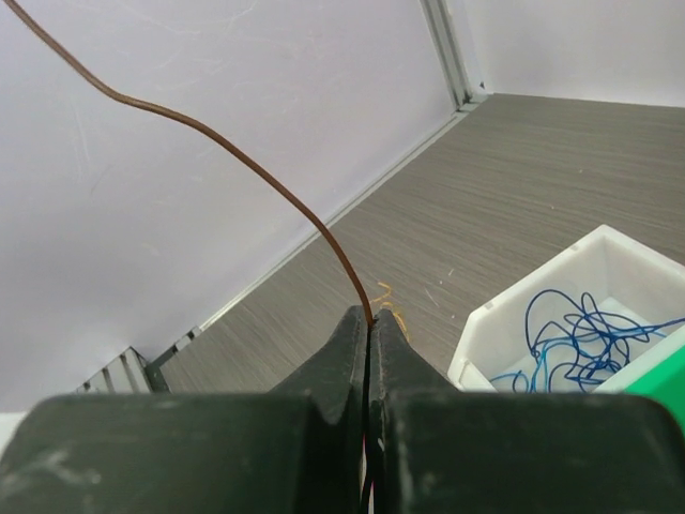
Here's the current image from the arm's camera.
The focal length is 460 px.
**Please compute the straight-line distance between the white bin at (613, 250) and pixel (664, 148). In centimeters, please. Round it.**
25 cm.

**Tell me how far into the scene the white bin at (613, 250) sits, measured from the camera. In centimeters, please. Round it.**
36 cm.

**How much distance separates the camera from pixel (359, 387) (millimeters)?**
83 mm.

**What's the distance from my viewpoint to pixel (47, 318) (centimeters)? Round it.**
64 cm.

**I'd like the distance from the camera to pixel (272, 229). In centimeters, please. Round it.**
78 cm.

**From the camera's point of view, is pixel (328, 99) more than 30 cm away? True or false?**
True.

